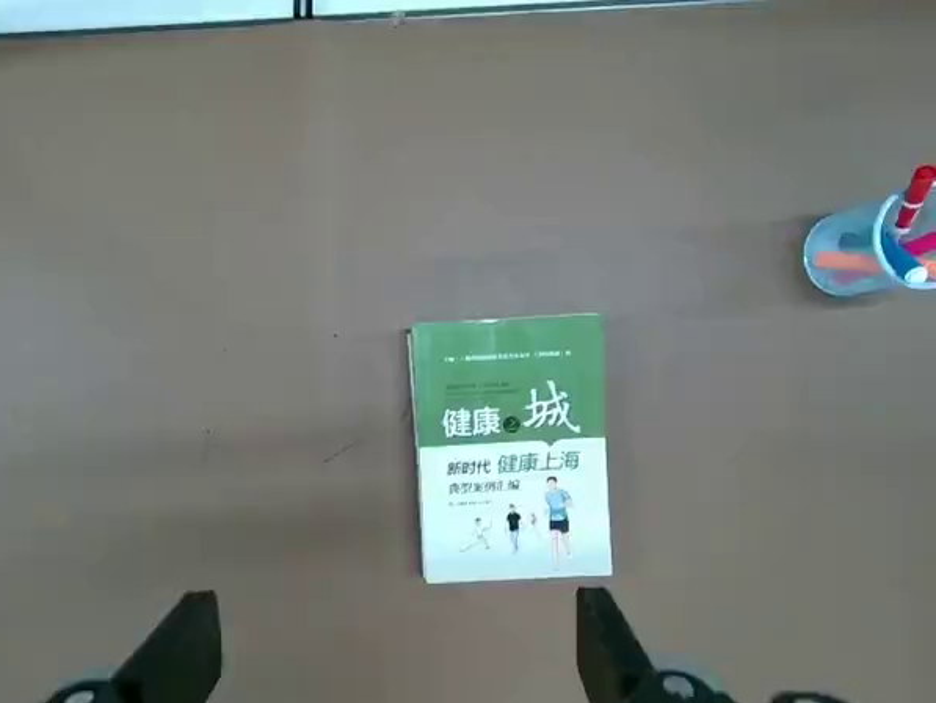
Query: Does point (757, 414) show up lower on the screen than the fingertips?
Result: no
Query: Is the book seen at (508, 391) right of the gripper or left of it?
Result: right
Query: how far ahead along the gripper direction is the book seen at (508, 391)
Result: ~0.402 meters
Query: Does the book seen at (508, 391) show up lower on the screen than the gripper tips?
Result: no
